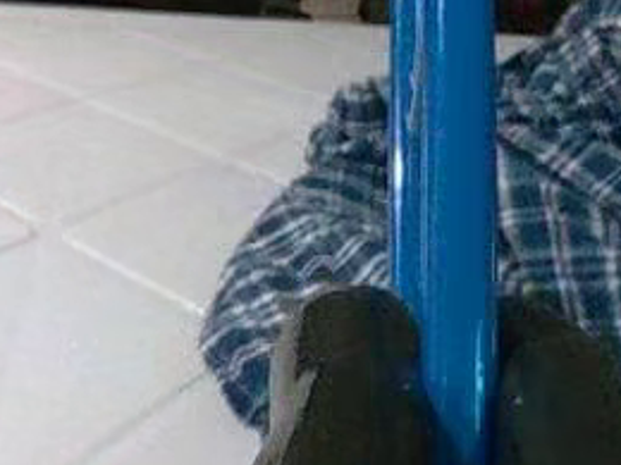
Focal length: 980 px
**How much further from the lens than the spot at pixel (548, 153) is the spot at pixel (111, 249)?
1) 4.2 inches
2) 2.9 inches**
2) 2.9 inches

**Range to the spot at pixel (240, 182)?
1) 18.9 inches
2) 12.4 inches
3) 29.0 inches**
1) 18.9 inches

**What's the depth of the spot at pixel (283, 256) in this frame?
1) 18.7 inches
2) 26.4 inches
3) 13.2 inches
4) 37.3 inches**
3) 13.2 inches

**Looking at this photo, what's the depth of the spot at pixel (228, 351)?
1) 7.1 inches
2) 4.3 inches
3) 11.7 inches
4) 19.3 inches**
3) 11.7 inches

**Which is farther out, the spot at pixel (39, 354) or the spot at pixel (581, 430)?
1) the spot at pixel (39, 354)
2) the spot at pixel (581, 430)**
1) the spot at pixel (39, 354)

